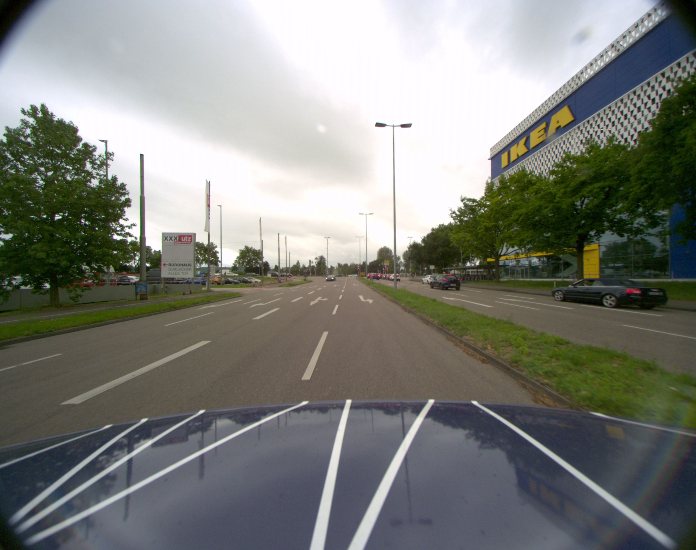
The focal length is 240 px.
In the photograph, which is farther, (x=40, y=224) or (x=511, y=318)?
(x=40, y=224)

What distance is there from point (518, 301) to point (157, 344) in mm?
17213

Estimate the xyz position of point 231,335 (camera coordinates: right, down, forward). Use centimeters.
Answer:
(-351, 172, 725)

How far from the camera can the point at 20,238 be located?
11.2 m

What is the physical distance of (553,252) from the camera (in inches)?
910

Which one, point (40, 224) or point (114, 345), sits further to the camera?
point (40, 224)

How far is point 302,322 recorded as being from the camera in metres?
8.78

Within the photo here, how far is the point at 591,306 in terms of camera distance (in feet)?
42.4

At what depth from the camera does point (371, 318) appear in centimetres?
924

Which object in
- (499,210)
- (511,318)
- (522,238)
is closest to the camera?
(511,318)

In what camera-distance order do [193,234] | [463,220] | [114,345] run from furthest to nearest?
[463,220] > [193,234] > [114,345]

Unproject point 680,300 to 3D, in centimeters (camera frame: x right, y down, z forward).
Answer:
(1241, 85, 916)

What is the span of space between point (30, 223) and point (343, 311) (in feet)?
47.8

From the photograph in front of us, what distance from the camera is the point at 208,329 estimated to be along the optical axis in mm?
8288

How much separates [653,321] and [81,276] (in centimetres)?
2540

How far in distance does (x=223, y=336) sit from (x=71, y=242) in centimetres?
1117

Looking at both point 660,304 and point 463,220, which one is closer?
point 660,304

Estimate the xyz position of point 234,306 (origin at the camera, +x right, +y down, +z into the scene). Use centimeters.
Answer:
(-683, 171, 1450)

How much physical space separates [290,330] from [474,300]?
448 inches

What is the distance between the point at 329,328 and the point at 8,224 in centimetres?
1465

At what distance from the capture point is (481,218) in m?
33.9

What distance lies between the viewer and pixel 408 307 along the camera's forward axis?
10.3 meters

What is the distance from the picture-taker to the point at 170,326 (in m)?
9.13
